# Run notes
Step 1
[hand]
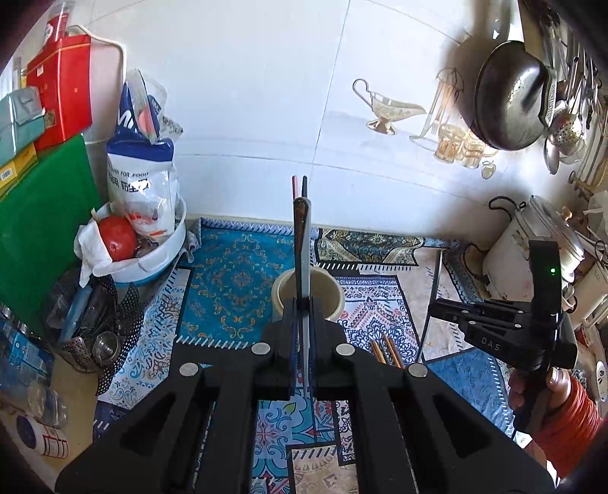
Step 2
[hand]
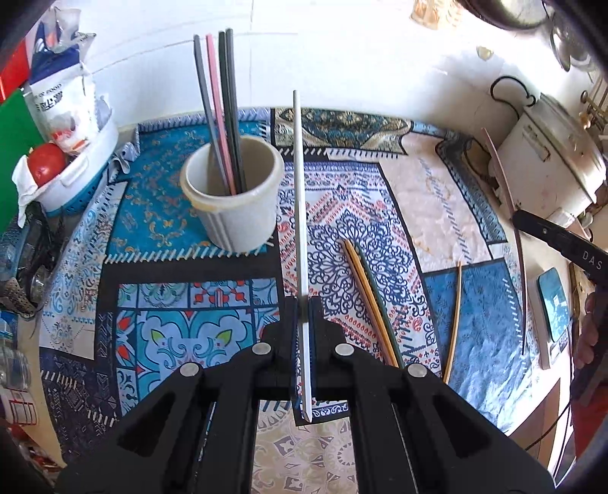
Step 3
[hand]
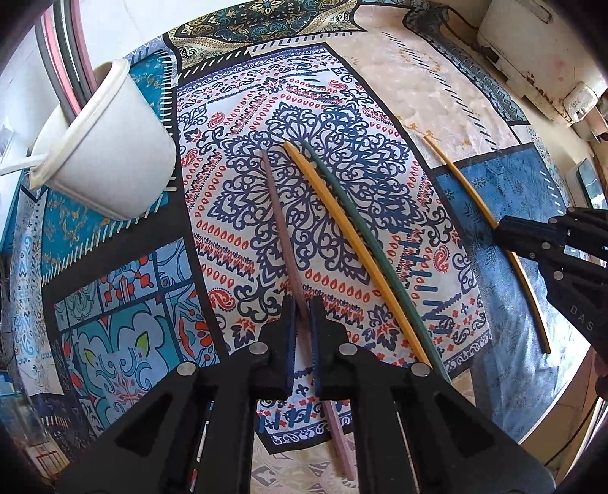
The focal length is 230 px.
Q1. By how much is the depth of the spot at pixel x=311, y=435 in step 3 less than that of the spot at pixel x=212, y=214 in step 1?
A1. 32.7 cm.

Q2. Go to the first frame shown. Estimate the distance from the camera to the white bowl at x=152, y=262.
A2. 27.3 cm.

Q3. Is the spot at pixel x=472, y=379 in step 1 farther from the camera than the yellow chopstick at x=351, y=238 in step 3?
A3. Yes.

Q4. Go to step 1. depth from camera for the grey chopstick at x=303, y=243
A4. 11.3 cm.

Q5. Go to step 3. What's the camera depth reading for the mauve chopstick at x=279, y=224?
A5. 14.0 cm.

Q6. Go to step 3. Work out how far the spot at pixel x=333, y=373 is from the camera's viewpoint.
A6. 7.0 cm.

